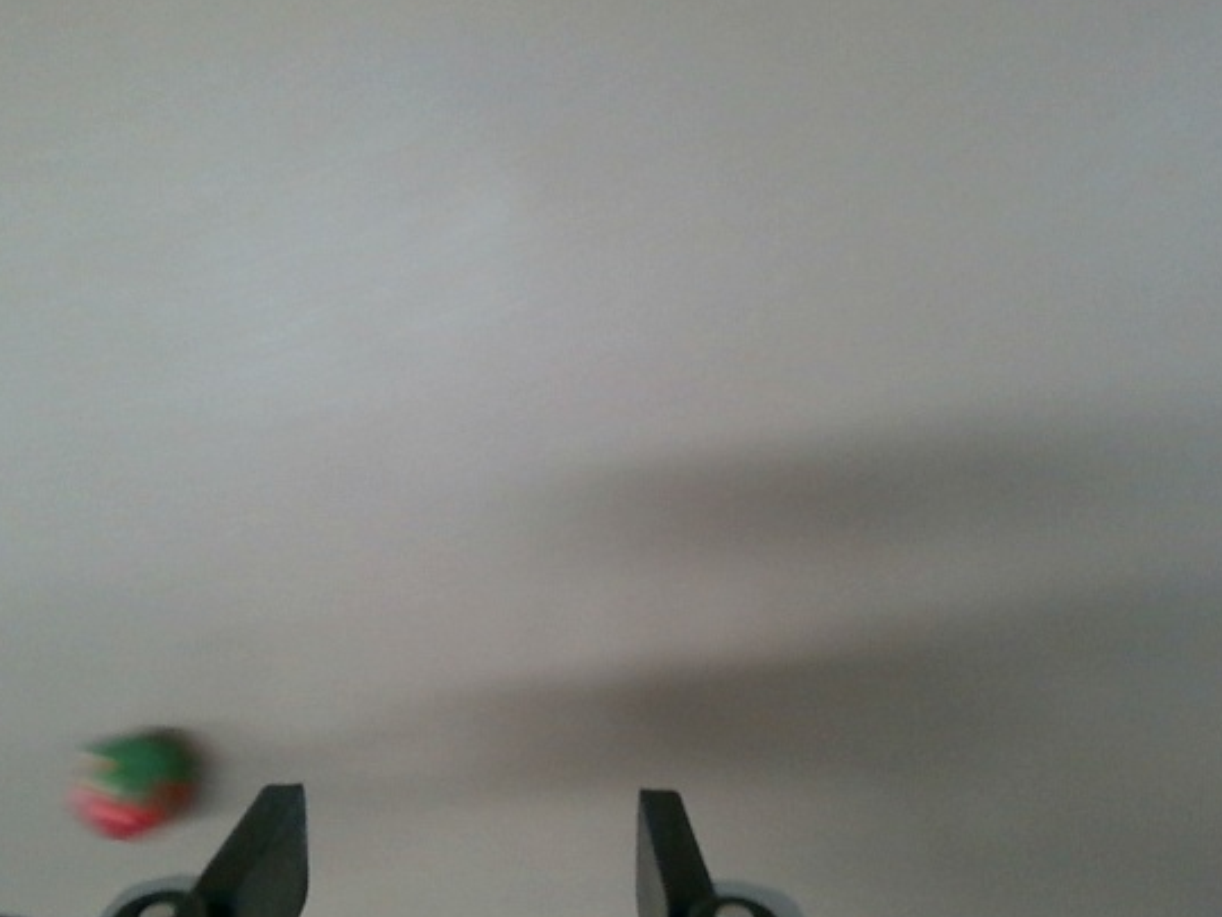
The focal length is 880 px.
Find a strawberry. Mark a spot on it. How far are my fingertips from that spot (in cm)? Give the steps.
Where the fingertips would meet: at (475, 829), depth ≈ 16.4 cm
Strawberry: at (134, 782), depth ≈ 27.1 cm
Ahead = object depth − fingertip depth = 27.1 − 16.4 = 10.7 cm
Right of the fingertips ≈ -11.3 cm
Down from the fingertips ≈ 2.5 cm
Straight-line distance = √(ahead² + right² + down²) = √(10.7² + (-11.3)² + 2.5²) = 15.8 cm
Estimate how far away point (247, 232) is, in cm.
25.3
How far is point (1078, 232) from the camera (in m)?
0.23
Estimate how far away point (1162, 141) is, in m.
0.22
